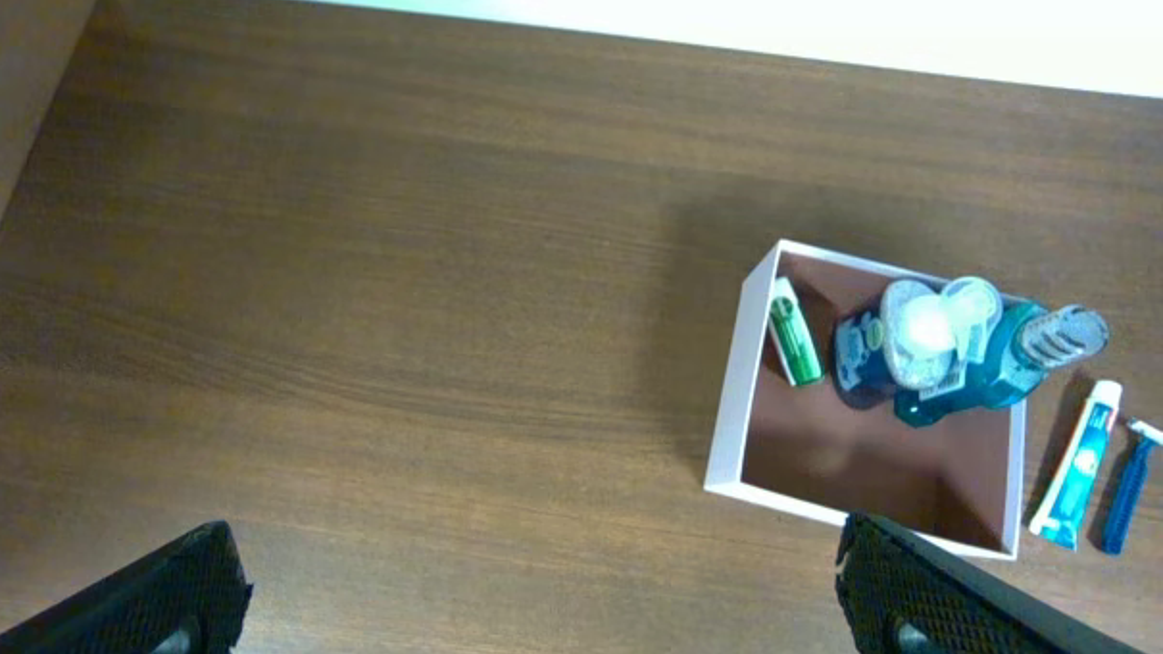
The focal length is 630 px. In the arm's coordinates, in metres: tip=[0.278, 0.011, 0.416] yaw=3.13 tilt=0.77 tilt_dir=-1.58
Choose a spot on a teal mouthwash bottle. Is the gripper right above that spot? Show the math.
Teal mouthwash bottle: pixel (1040, 341)
Where the gripper would land: (547, 537)
Offset right in the picture ≈ 0.303 m
Offset up in the picture ≈ 0.118 m
Picture right, in the arm's axes = (cos(yaw), sin(yaw)) = (cos(3.13), sin(3.13)) = (-1.000, 0.012)
Picture up, in the arm's axes = (-sin(yaw), cos(yaw)) = (-0.012, -1.000)
Move = offset right · picture right + offset up · picture up = 0.303 · (-1.000, 0.012) + 0.118 · (-0.012, -1.000) = (-0.304, -0.114) m
Goal = tip + move = (0.278, 0.011) + (-0.304, -0.114) = (-0.026, -0.103) m
Length of the move = √((-0.304)² + (-0.114)²) = 0.325 m
Lined up (within 0.02 m)? 0.325 ≥ 0.02, so no
